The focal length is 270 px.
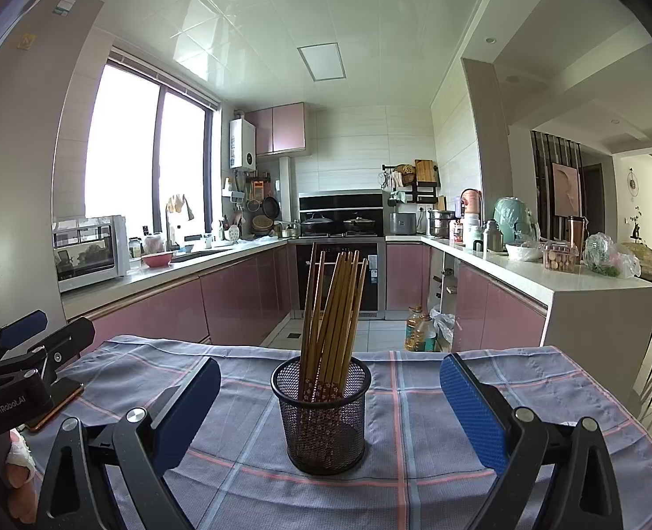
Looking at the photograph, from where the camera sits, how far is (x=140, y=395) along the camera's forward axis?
0.978ft

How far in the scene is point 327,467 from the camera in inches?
7.80

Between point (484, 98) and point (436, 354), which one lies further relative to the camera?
point (484, 98)

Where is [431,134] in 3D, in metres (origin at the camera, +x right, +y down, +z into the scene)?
(1.158, -1.467, 2.600)

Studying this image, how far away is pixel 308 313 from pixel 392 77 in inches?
98.80

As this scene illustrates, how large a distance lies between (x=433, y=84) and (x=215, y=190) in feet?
7.532

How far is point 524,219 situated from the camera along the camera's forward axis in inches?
49.74

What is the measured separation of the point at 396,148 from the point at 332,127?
746 mm

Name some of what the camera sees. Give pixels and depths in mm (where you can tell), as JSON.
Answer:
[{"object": "black mesh holder", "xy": [323, 420]}, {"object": "worktop", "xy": [526, 385], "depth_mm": 280}]

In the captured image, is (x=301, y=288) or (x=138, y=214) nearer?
(x=138, y=214)

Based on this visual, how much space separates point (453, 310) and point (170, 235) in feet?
6.244

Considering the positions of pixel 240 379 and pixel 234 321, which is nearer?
pixel 240 379

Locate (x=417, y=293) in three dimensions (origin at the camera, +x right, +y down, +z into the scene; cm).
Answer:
(83.2, 25.1, 237.3)

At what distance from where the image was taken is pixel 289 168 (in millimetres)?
2888

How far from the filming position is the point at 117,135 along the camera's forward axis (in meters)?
1.191

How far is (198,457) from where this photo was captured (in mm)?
209

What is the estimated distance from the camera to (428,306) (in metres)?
2.159

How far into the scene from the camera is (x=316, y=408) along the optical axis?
18.2 cm
